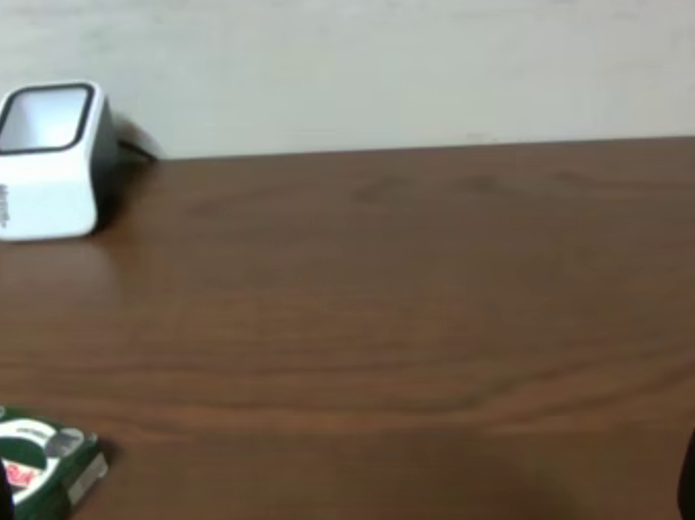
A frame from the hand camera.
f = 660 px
**Question:** If this image were projected onto a see-through screen, is the dark green Zam-Buk ointment box seen at (x=54, y=457) on the left or right for viewers on the projector's side?
A) right
B) left
**Answer:** B) left

**Question:** If this photo were flipped left to right, which half would the part of the dark green Zam-Buk ointment box seen at (x=54, y=457) appear in, right or left?
A) left
B) right
**Answer:** B) right

